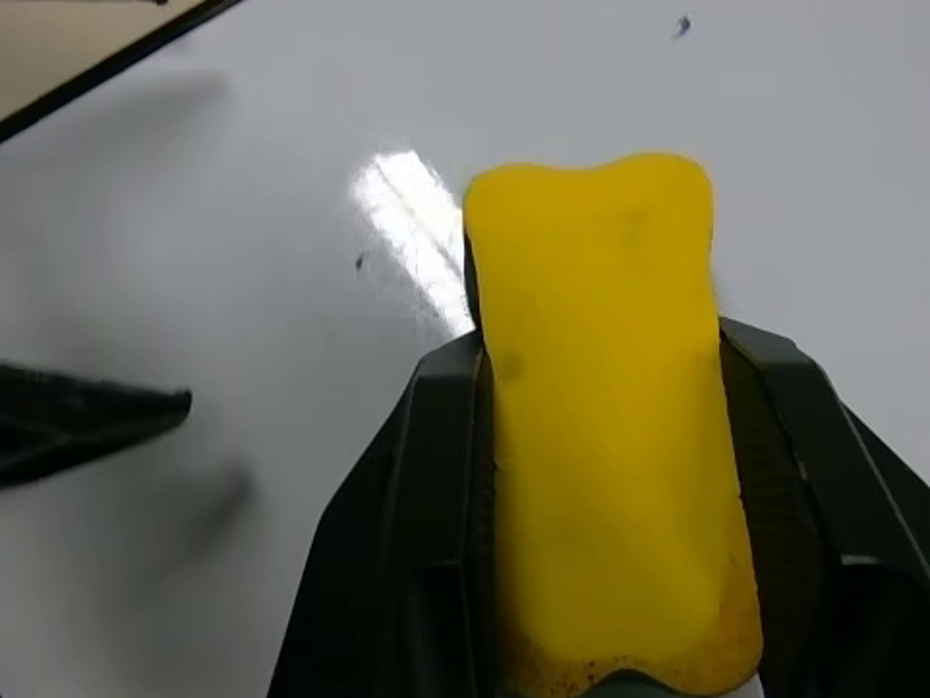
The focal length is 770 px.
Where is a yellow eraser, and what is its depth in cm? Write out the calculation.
Pixel: (602, 401)
Endpoints: (588, 167), (635, 670)
Apparent size = √((635 - 588)² + (670 - 167)²) = 505 px
Real size ≈ 6.0 cm
Depth = focal length · real size / apparent size = 770 · 6.0 / 505 = 9.1 cm
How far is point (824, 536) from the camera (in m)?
0.06
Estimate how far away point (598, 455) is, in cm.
8.3
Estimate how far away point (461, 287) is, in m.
0.12
